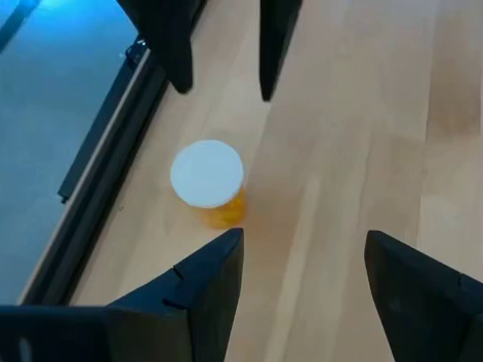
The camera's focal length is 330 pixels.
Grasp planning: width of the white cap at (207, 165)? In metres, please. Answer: about 0.045 m
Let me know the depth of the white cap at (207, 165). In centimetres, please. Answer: about 20.6 cm
